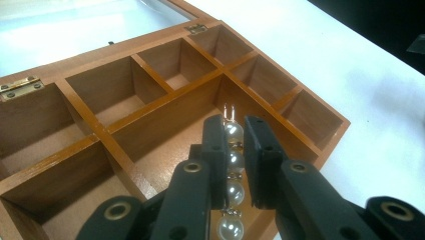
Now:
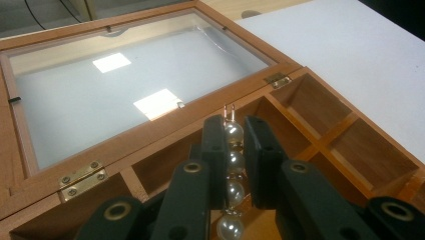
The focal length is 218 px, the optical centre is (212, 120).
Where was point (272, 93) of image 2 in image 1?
[190, 37]
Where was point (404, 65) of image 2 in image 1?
[312, 32]
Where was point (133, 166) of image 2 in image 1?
[67, 79]
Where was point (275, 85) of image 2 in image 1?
[193, 31]
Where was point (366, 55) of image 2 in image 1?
[283, 23]
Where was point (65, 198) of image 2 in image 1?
[5, 99]
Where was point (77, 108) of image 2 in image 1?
[15, 56]
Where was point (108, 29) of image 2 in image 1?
out of view
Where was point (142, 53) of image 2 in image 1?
[80, 15]
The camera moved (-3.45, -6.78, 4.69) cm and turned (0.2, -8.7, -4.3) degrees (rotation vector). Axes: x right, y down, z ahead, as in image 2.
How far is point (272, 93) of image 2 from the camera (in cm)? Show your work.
Match in image 1: (190, 37)
Lens distortion: small
Corrected for the turn = (190, 37) rotated by (-0.2, 8.7, 4.3) degrees = (229, 38)
Parallax in y = 38 - 93 = -55 px
Pixels from centre = 38 - 120 = -82 px
Depth = (focal length * move down - pixels from centre * move ahead) / parallax = (218 * (-6.78) - (-82) * 4.69) / (-55) = (-1478.04 - (-384.58)) / (-55) = -1093.46 / (-55) = 19.9 cm
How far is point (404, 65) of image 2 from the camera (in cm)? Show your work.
Match in image 1: (312, 32)
Lens distortion: small
Corrected for the turn = (312, 32) rotated by (-0.2, 8.7, 4.3) degrees = (362, 35)
Parallax in x = 362 - 404 = -42 px
Pixels from centre = 362 - 212 = 150 px
Depth = (focal length * move right - pixels from centre * move ahead) / parallax = (218 * (-3.45) - 150 * 4.69) / (-42) = (-752.1 - 703.5) / (-42) = -1455.6 / (-42) = 34.7 cm
